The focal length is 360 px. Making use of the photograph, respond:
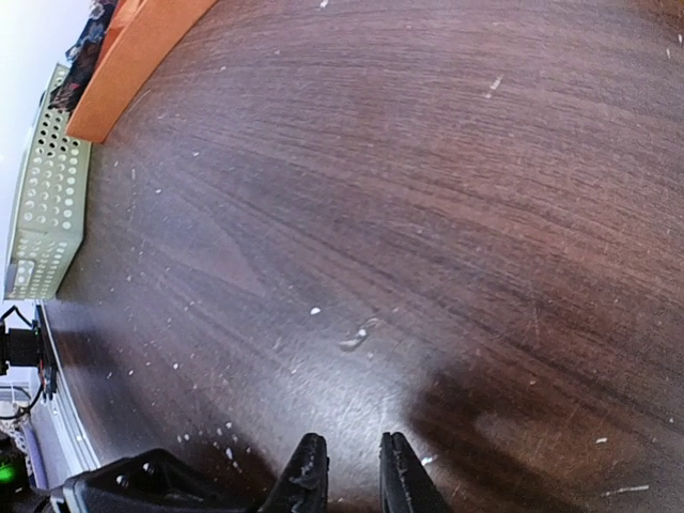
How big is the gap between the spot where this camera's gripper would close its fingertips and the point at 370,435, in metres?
0.024

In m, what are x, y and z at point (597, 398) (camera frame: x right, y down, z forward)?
(0.068, 0.039, 0.077)

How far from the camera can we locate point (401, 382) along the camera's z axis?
111 mm

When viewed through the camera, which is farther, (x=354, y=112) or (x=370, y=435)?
(x=354, y=112)

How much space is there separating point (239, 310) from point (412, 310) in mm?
83

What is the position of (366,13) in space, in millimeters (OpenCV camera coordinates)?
(9, -109, 140)

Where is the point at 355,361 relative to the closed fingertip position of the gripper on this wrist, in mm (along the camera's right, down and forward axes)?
(1, -18, 29)

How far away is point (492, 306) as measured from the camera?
98 mm

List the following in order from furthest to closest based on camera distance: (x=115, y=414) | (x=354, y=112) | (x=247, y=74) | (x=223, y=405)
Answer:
(x=115, y=414) → (x=247, y=74) → (x=223, y=405) → (x=354, y=112)

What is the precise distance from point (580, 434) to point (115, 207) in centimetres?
34.4

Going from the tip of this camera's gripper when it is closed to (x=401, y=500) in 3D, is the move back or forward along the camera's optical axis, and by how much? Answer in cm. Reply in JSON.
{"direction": "back", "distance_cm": 2.8}

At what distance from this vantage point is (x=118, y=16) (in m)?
0.271

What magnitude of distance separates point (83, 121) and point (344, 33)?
12.41 inches

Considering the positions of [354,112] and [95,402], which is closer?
[354,112]

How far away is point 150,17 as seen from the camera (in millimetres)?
220

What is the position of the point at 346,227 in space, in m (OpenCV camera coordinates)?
(0.000, -0.010, 0.131)

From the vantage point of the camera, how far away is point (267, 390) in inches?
5.62

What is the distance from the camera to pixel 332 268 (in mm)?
132

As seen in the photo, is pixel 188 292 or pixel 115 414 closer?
pixel 188 292

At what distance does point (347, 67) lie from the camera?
141mm

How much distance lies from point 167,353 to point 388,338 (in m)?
0.147

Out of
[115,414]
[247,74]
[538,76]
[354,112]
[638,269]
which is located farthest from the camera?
[115,414]

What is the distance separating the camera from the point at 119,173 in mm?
281

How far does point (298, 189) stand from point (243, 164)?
44 mm

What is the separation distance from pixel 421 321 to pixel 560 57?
98 mm

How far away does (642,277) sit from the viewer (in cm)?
7.4

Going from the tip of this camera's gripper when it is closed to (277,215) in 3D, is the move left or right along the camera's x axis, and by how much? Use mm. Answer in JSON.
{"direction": "left", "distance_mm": 31}
